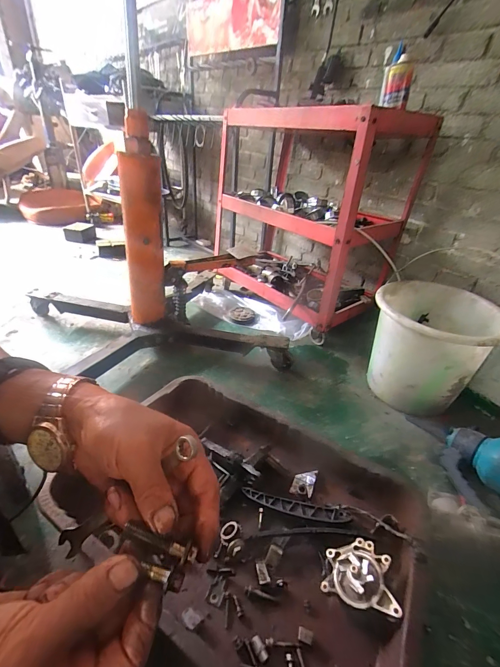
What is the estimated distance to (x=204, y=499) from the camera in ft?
0.71

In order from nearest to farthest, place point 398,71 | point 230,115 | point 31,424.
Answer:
1. point 31,424
2. point 398,71
3. point 230,115

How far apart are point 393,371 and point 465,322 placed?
0.897 ft

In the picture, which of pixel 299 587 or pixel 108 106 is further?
pixel 108 106

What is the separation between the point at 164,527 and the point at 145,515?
0.01 m

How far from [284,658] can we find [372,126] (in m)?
1.07

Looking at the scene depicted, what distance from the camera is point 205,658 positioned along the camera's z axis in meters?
0.39

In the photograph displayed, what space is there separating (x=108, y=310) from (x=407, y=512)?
1.08m

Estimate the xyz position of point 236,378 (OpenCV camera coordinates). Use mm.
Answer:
(-44, 143, 992)

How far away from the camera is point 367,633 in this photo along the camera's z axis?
0.50 metres

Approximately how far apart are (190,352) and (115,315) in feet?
1.11

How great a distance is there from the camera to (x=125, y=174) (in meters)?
0.85

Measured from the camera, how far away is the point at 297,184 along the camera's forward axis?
4.906 feet

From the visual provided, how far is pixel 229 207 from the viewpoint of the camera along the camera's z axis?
1322mm

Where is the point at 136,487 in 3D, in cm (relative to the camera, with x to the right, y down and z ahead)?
(-7.5, 10.2, 20.5)

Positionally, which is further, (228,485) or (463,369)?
(463,369)

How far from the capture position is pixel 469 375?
0.80m

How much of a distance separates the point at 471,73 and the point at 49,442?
52.98 inches

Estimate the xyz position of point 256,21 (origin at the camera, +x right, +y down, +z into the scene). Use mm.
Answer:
(27, -1272, 1261)

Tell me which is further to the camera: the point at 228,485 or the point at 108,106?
the point at 108,106

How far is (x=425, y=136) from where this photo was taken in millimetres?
951

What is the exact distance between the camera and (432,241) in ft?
3.55

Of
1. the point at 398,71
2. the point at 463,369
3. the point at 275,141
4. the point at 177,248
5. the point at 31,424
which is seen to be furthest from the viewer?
the point at 177,248
